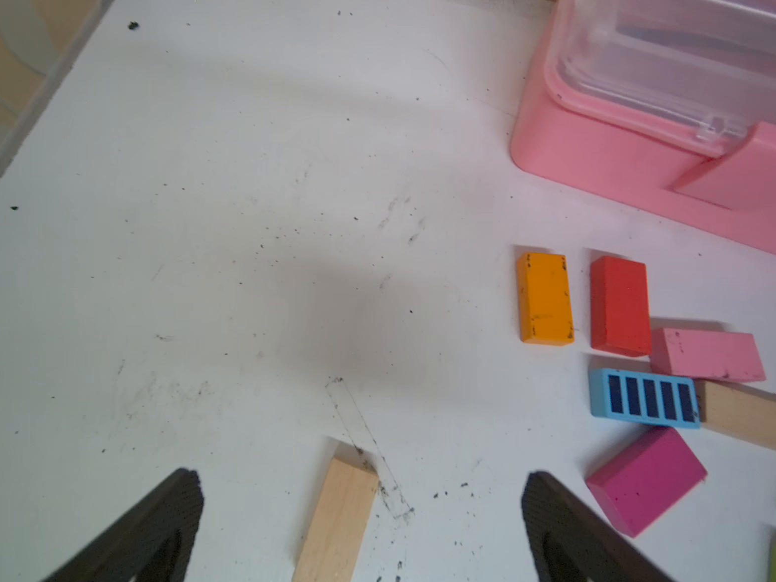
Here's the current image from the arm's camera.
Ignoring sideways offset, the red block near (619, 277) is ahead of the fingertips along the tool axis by 14.3 centimetres.
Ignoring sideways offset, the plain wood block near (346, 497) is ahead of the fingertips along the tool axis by 5.4 centimetres.
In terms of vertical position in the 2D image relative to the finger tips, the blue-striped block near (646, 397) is further up.
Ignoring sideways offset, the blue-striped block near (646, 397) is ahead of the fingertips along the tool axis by 9.2 centimetres.
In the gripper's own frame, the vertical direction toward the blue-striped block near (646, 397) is down.
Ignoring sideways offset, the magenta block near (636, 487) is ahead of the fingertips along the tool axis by 5.9 centimetres.
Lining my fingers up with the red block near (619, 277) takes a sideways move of 17.2 centimetres to the right.
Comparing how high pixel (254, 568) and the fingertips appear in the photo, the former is lower.
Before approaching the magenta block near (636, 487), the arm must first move 15.2 centimetres to the right and 8.4 centimetres down.
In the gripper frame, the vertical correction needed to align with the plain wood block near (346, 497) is 8.6 centimetres down.
